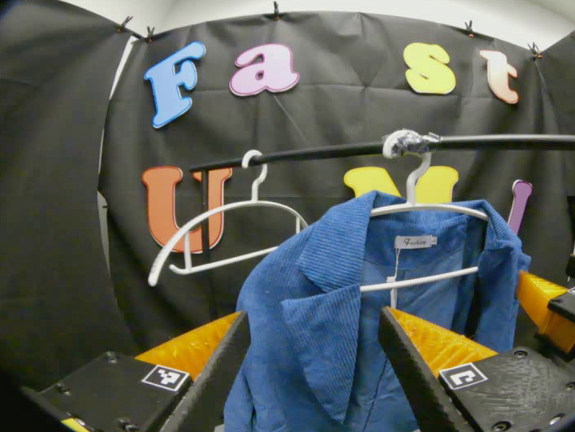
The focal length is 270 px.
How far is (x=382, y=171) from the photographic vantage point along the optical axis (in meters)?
0.63

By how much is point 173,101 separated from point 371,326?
31.67 inches

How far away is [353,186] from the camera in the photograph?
0.64m

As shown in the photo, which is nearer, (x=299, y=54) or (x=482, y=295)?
(x=482, y=295)

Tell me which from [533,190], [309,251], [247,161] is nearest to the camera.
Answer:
[309,251]

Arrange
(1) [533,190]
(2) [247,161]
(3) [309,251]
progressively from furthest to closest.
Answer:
1. (1) [533,190]
2. (2) [247,161]
3. (3) [309,251]

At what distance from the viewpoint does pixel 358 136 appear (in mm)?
633

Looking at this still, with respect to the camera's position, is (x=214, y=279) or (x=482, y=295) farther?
(x=214, y=279)

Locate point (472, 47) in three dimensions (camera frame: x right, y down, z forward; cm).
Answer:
(64.8, -69.2, 56.1)

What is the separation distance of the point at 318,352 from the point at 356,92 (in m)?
0.69

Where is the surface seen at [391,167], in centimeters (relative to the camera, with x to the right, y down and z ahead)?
(27.3, -14.6, 63.8)

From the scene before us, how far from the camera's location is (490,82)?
1.821 ft

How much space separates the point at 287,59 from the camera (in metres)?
0.63

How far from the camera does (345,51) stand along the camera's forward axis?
24.36 inches

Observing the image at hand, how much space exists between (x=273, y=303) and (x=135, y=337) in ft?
2.82

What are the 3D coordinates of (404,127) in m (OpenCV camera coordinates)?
(0.318, -0.276, 0.620)

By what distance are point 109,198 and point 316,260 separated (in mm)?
769

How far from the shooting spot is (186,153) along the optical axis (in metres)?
0.68

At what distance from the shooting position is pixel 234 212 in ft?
2.23

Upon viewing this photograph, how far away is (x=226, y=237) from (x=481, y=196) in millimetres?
764

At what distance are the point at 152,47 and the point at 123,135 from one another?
1.329ft

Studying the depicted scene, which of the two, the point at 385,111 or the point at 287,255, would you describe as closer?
the point at 287,255

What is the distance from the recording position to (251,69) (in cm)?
64.0
